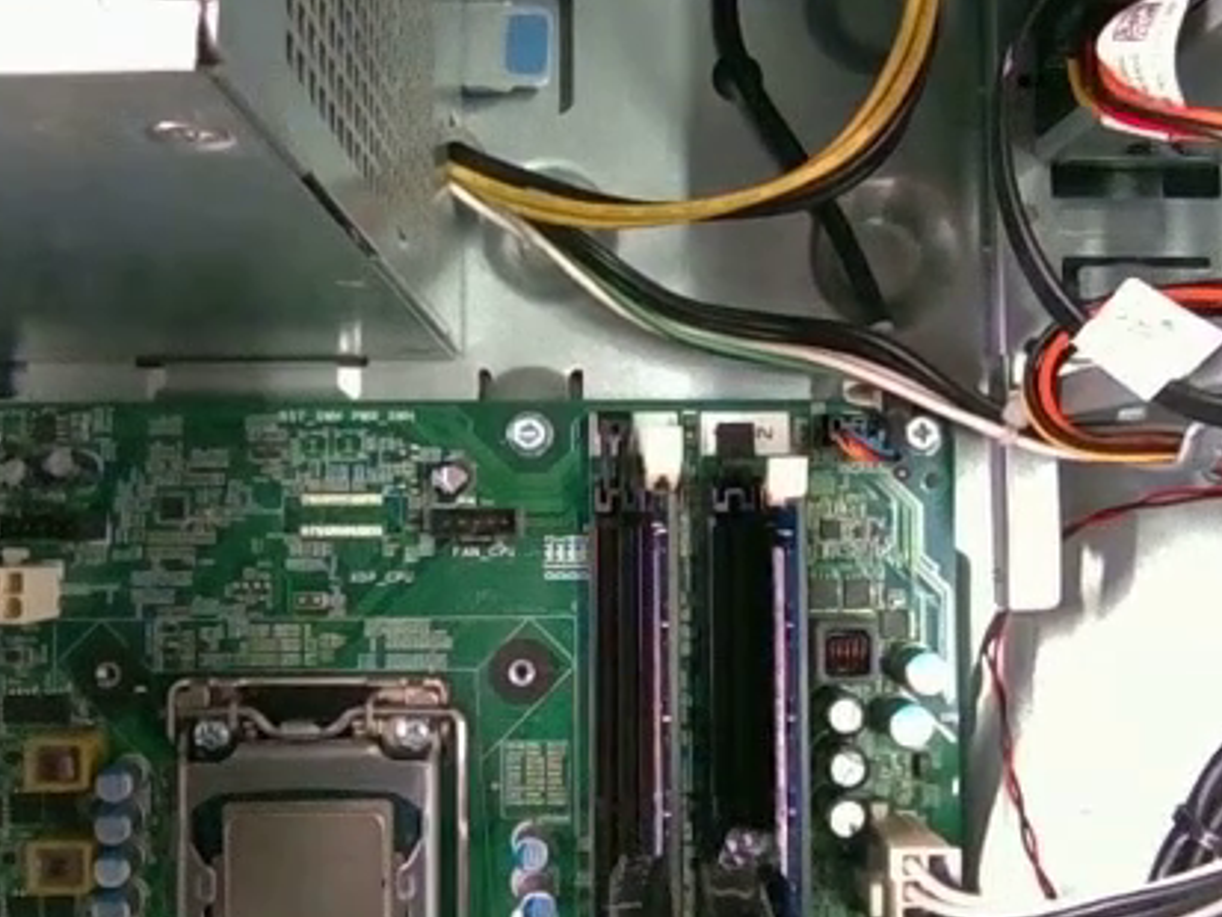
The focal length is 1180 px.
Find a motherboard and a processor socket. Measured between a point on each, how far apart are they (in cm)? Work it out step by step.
Motherboard: pixel (28, 613), depth ≈ 20.2 cm
Processor socket: pixel (309, 882), depth ≈ 20.5 cm
Offset across the image ≈ 6.8 cm
Depth offset = 20.5 - 20.2 = 0.3 cm
Straight-line distance = √(offset across the image² + depth offset²) = √(6.8² + 0.3²) = 6.8 cm
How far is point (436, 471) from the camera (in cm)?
21.4
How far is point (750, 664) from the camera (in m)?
0.204
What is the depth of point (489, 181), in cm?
20.2
